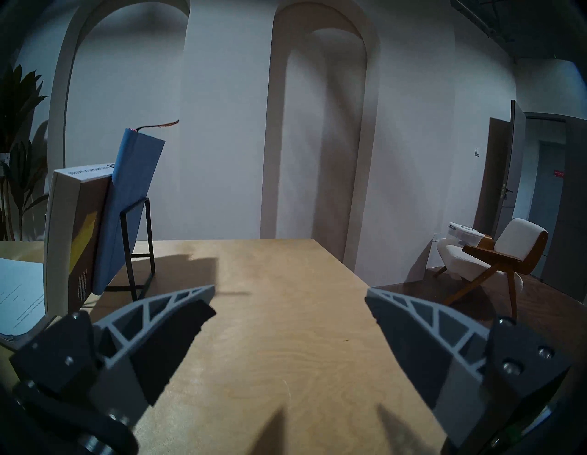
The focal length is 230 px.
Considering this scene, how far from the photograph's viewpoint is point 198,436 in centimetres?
14.9

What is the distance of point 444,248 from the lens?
1854 millimetres

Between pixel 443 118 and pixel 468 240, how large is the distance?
1081 millimetres

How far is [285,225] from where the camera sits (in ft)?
5.66

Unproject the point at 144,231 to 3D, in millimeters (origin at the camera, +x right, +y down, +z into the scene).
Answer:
(-973, 26, 1412)

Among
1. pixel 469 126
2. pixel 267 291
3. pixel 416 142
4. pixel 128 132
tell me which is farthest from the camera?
pixel 469 126

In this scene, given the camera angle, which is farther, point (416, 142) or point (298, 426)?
point (416, 142)

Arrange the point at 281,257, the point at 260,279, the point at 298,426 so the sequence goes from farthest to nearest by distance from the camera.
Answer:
the point at 281,257 > the point at 260,279 > the point at 298,426

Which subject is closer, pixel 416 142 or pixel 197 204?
pixel 197 204

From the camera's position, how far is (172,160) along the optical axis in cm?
135.9

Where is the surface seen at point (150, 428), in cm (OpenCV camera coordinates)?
(-11.8, 16.9, 14.4)

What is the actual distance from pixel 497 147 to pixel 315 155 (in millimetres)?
2514

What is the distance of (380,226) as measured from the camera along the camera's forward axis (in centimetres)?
177.8

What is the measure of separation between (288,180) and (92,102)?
1389 millimetres

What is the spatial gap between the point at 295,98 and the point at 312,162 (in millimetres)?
462

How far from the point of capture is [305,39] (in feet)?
4.59

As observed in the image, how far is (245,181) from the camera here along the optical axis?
136.4cm

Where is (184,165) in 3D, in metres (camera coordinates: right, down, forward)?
(-0.608, -0.355, 1.236)

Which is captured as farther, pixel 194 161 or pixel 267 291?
pixel 194 161

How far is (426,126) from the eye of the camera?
166.2cm

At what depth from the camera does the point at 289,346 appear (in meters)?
0.26

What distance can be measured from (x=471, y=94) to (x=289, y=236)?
2491 millimetres

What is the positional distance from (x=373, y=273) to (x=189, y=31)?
215.0 centimetres
